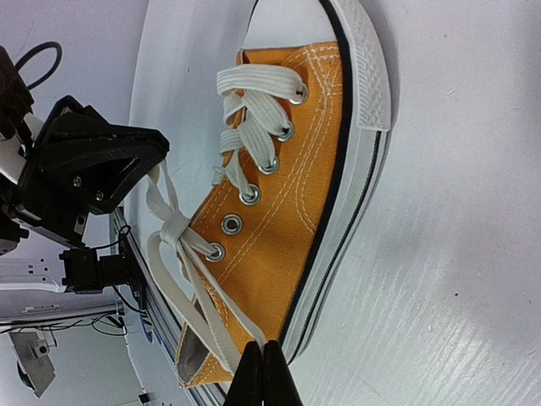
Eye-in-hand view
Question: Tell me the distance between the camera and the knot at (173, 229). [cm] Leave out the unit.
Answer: 12.6

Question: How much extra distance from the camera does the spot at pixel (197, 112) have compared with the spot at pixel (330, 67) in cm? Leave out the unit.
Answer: 17.9

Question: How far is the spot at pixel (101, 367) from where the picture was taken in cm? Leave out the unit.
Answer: 102.7

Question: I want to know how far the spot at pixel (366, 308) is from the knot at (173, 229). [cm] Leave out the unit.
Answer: 10.4

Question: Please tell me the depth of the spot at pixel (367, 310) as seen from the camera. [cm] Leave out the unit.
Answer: 13.8

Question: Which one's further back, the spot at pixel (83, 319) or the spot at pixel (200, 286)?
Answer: spot at pixel (83, 319)

